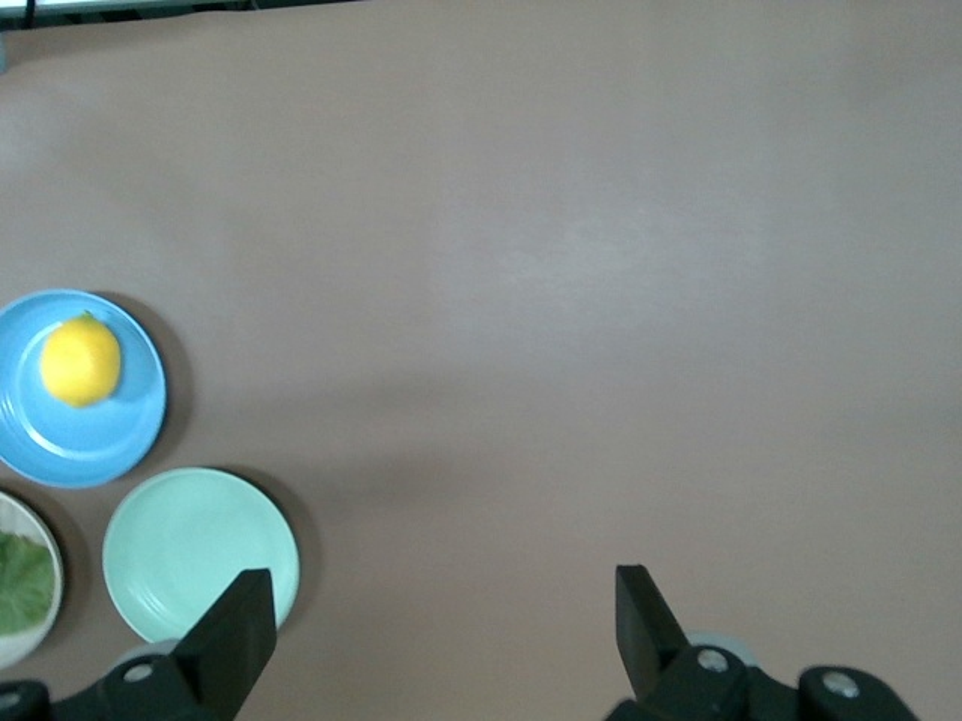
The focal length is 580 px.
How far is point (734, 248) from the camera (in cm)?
56.3
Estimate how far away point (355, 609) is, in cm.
60.7
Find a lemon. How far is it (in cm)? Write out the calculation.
Position in the image: (81, 352)
Edge pixels: (61, 325), (99, 400)
Size in the image = sqrt((99 - 61)^2 + (400 - 325)^2) = 84 px
Actual size ≈ 7.8 cm
Depth = focal length * actual size / size in the image = 580 * 7.8 / 84 = 53.9 cm
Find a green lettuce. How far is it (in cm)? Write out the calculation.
Position in the image: (24, 559)
Edge pixels: (27, 538), (27, 628)
Size in the image = 628 - 538 = 90 px
Actual size ≈ 9.1 cm
Depth = focal length * actual size / size in the image = 580 * 9.1 / 90 = 58.6 cm
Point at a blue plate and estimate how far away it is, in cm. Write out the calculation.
Position in the image: (65, 446)
Edge pixels: (82, 292), (82, 485)
Size in the image = 485 - 292 = 193 px
Actual size ≈ 19.4 cm
Depth = focal length * actual size / size in the image = 580 * 19.4 / 193 = 58.3 cm
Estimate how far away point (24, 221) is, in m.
0.58
